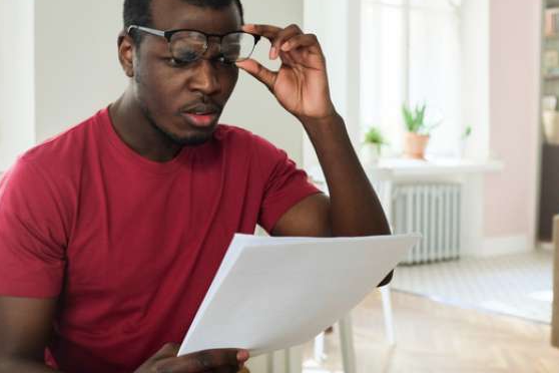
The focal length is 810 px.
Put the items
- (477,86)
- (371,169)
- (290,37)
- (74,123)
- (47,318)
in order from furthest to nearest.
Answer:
(477,86) > (371,169) > (74,123) > (290,37) > (47,318)

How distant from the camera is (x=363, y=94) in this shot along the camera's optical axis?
603cm

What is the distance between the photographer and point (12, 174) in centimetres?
130

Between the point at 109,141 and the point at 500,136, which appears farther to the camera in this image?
the point at 500,136

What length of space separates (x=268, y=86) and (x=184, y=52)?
0.27 m

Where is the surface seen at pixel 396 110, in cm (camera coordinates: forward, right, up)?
(629, 90, 58)

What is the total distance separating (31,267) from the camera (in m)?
1.23

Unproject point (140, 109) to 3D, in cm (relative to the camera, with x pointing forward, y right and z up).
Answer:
(141, -24, 13)

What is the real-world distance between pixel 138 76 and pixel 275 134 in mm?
1156

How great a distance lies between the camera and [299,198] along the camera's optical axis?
5.24 ft

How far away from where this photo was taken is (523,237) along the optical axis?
6.99 m

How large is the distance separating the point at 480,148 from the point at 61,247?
5.76 m

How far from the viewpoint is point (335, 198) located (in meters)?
1.52

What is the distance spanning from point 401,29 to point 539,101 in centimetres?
158

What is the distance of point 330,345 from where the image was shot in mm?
3867

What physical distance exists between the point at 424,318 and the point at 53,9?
2.95 metres

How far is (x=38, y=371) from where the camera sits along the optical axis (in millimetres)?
1175

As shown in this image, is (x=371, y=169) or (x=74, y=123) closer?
(x=74, y=123)

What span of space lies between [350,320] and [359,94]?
290cm

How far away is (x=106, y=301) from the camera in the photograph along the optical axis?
134cm

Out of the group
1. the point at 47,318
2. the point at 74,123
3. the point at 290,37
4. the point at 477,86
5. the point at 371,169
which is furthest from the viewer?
the point at 477,86

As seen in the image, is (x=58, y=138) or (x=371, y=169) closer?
(x=58, y=138)

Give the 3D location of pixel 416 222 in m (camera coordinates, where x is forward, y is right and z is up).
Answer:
(6.13, 1.03, -0.27)
